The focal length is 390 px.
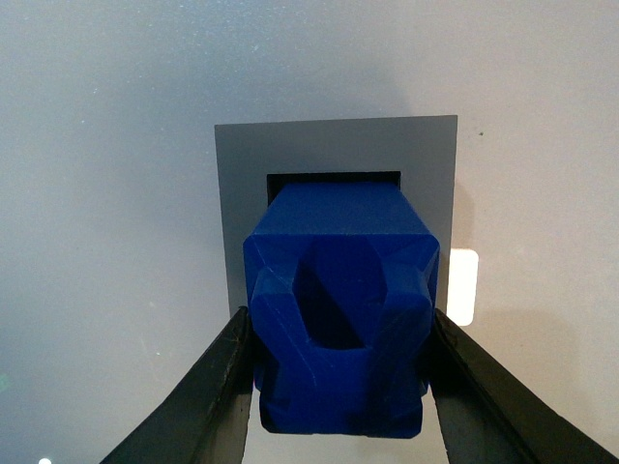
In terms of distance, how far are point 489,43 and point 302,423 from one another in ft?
0.676

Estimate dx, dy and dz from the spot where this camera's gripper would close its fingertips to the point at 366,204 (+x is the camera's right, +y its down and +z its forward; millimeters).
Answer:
(9, -32, 13)

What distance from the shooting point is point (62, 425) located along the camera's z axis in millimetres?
282

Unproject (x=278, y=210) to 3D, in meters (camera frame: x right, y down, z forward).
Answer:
(-0.009, -0.007, 0.109)

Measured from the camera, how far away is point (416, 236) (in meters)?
0.086

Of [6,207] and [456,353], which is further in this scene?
[6,207]

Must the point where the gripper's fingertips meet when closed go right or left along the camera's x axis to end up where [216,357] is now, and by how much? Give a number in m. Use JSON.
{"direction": "left", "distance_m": 0.027}

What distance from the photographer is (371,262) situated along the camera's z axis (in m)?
0.086

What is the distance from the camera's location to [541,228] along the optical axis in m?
0.215

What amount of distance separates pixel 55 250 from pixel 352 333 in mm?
242

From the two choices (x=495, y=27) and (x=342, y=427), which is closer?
(x=342, y=427)

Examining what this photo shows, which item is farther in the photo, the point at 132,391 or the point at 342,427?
the point at 132,391

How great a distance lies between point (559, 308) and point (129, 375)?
281mm

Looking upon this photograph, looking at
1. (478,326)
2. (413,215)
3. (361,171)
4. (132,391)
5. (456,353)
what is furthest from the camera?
(132,391)

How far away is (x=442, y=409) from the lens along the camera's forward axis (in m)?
0.087

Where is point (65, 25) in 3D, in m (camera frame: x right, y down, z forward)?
(-0.142, -0.122, 0.221)

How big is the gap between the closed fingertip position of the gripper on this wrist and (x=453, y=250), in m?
0.145

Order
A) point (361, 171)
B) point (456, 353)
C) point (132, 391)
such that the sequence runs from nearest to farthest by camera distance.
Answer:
point (456, 353) < point (361, 171) < point (132, 391)

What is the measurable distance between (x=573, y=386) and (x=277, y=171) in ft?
0.744

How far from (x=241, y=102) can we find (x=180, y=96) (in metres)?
0.036

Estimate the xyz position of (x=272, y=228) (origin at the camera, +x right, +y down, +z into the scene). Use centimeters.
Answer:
(-0.9, -0.2, 9.3)

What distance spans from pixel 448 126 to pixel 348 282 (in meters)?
0.080

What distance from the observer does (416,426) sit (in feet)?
0.277

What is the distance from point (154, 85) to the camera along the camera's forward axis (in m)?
0.223

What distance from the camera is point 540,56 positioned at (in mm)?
197

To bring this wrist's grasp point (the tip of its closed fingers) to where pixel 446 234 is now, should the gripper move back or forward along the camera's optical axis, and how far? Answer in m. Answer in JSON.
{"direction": "forward", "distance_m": 0.044}

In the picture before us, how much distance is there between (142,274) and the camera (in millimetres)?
249
